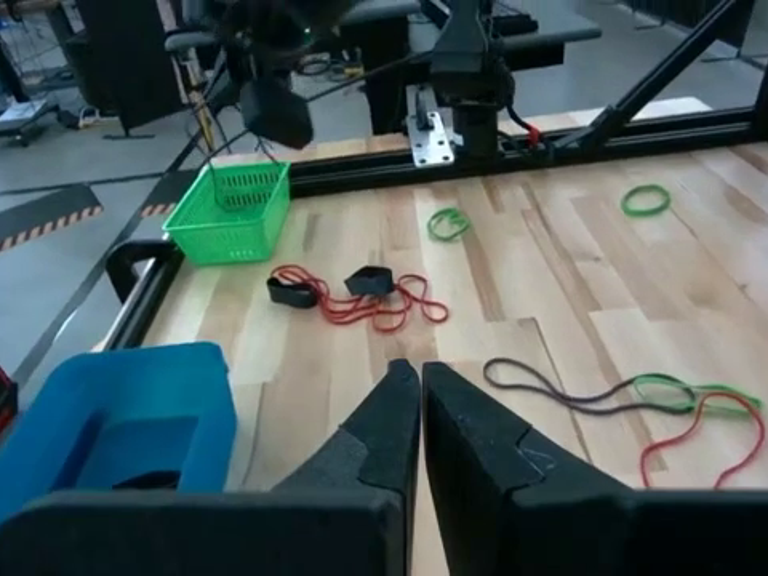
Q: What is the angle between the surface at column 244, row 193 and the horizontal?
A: 75 degrees
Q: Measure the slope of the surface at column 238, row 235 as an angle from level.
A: 80 degrees
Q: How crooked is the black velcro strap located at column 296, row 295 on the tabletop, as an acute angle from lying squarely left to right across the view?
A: 16 degrees
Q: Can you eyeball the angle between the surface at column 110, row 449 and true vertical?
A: 85 degrees
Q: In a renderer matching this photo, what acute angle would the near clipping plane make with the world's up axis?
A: 37 degrees
